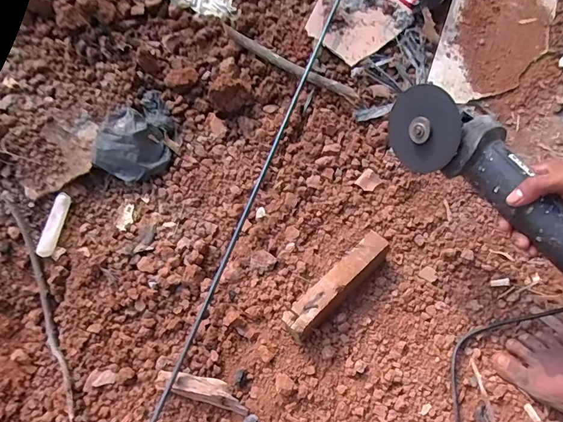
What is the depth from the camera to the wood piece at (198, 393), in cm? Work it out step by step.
Edge pixels: (156, 380), (248, 411)
Physical size across the line of sight ≈ 13.7 cm
Apparent size = √((248 − 156)² + (411 − 380)²) = 97 px
Focal length ≈ 400 px
Depth = focal length × physical size ÷ apparent size = 400 × 13.7 ÷ 97 = 56.5 cm
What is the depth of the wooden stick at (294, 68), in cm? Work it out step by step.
Edge pixels: (224, 30), (358, 99)
Physical size across the line of sight ≈ 26.5 cm
Apparent size = √((358 − 224)² + (99 − 30)²) = 151 px
Depth = focal length × physical size ÷ apparent size = 400 × 26.5 ÷ 151 = 70.2 cm
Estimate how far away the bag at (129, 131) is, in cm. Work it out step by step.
Edge pixels: (146, 92), (145, 179)
Physical size across the line of sight ≈ 14.6 cm
Apparent size = √((146 − 145)² + (179 − 92)²) = 87 px
Depth = focal length × physical size ÷ apparent size = 400 × 14.6 ÷ 87 = 67.1 cm
